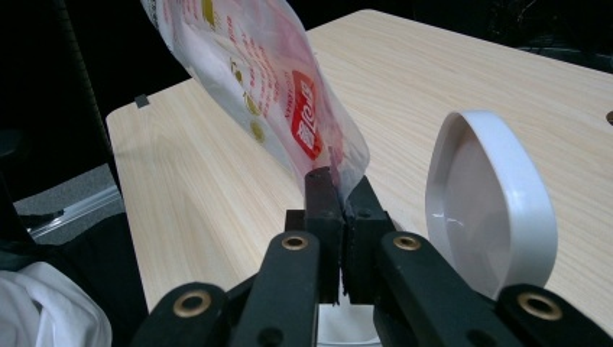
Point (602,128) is 0.0 inches above the table.
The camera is 10.0 inches above the table.
